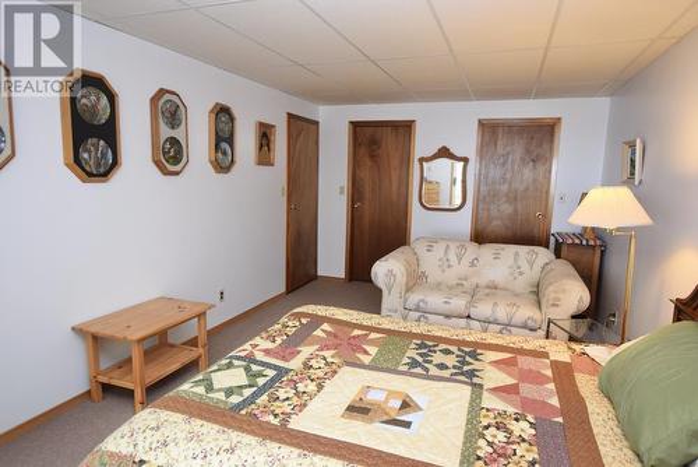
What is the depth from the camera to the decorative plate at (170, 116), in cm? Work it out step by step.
Opposite edges: (171, 98), (171, 129)
Physical span across the view ≈ 21.4 cm
Span in pixels = 129 − 98 = 31 px
Focal length ≈ 420 px
Distance from the camera = focal length × physical span / span in pixels = 420 × 21.4 / 31 = 289.9 cm
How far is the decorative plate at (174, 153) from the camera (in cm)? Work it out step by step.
Opposite edges: (173, 136), (173, 166)
Physical span across the view ≈ 21.3 cm
Span in pixels = 166 − 136 = 30 px
Distance from the camera = focal length × physical span / span in pixels = 420 × 21.3 / 30 = 298.2 cm
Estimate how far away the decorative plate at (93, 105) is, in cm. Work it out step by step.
Opposite edges: (93, 86), (93, 124)
Physical span across the view ≈ 21.5 cm
Span in pixels = 124 − 86 = 38 px
Distance from the camera = focal length × physical span / span in pixels = 420 × 21.5 / 38 = 237.6 cm
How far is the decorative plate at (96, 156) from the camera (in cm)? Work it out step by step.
Opposite edges: (96, 137), (96, 175)
Physical span across the view ≈ 22.0 cm
Span in pixels = 175 − 137 = 38 px
Distance from the camera = focal length × physical span / span in pixels = 420 × 22.0 / 38 = 243.2 cm
